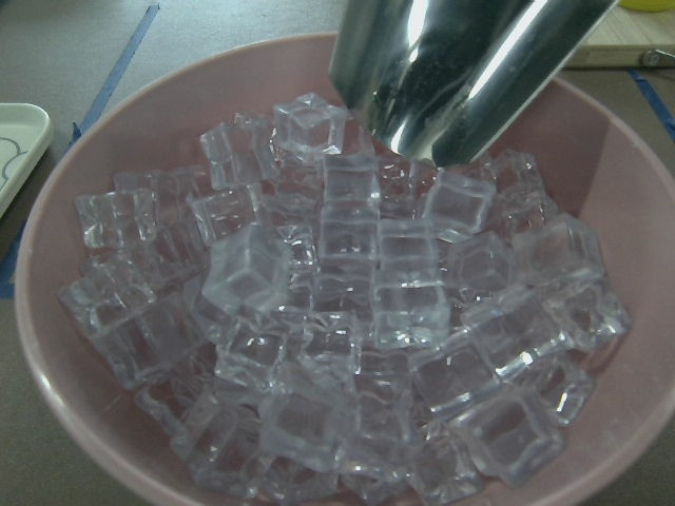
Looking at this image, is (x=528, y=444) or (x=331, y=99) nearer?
(x=528, y=444)

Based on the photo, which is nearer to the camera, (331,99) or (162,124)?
(162,124)

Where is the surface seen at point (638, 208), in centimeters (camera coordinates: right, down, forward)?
(10.5, -1.7, 17.0)

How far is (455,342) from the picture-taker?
0.549 ft

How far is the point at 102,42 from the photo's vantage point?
0.415 m

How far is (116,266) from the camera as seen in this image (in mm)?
163

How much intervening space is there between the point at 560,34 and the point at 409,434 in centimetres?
12.6

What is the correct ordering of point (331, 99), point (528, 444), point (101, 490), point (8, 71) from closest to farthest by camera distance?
point (528, 444) → point (101, 490) → point (331, 99) → point (8, 71)

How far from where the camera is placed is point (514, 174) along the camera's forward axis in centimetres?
21.0

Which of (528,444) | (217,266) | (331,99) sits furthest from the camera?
(331,99)

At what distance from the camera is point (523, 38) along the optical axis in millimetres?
137

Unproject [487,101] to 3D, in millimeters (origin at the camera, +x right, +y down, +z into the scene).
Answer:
(47, -49, 156)

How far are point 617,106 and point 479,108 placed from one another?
0.248 metres

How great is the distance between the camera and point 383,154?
0.218 metres

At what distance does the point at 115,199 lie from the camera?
176 millimetres

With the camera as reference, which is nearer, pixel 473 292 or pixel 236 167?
pixel 473 292

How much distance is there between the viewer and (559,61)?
0.479 ft

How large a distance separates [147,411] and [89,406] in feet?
0.124

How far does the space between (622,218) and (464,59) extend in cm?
8.5

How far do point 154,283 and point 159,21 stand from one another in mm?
356

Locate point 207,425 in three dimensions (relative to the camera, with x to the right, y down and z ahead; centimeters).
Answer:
(-4.2, 5.4, 15.6)

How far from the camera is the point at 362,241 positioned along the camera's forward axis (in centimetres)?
18.8

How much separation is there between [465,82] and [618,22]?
327mm
